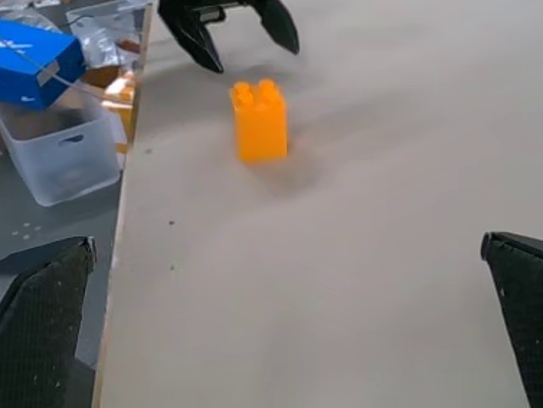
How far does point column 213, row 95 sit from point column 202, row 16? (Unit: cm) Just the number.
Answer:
6.1
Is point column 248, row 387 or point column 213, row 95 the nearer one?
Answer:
point column 248, row 387
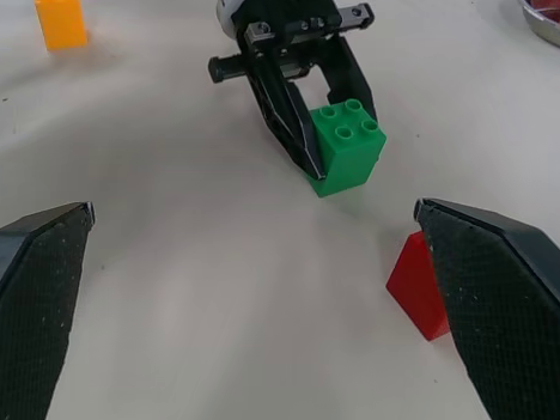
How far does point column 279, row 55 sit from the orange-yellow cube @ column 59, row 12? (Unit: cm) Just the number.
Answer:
17.5
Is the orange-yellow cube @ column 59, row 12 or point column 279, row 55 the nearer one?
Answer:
point column 279, row 55
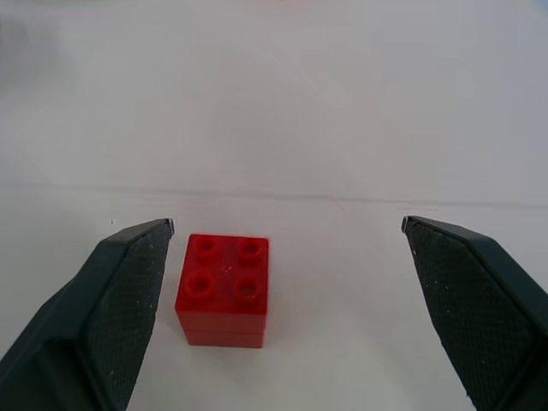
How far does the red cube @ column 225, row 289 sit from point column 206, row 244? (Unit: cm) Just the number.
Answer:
2.0
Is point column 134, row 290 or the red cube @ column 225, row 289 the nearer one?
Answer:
point column 134, row 290
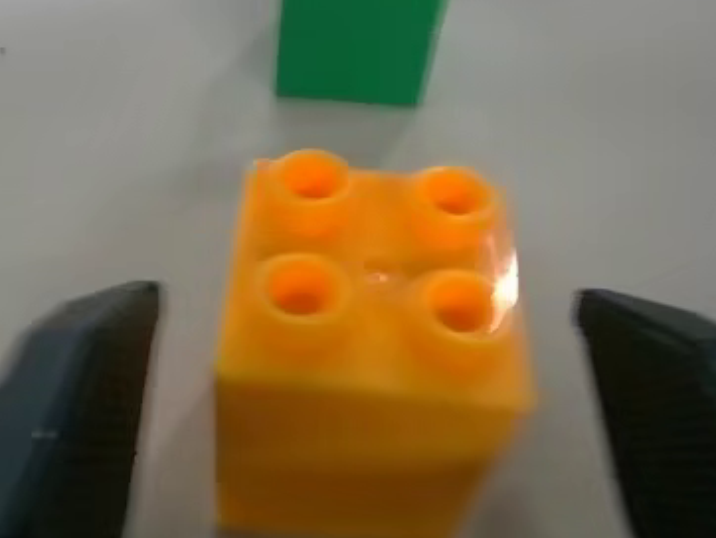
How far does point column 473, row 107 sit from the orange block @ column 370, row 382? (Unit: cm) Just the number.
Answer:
9.6
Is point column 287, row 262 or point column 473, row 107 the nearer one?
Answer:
point column 287, row 262
